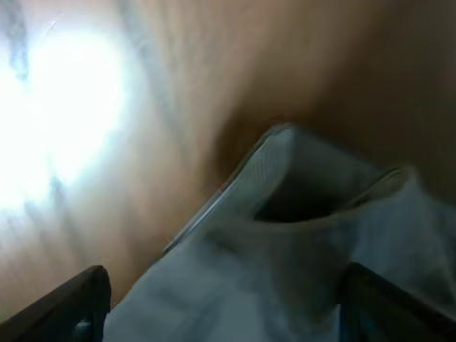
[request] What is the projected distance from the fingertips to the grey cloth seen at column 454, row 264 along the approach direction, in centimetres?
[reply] 5.5
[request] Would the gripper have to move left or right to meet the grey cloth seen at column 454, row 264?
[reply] right
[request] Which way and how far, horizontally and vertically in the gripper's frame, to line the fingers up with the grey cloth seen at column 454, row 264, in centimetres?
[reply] right by 12.4, then down by 4.5
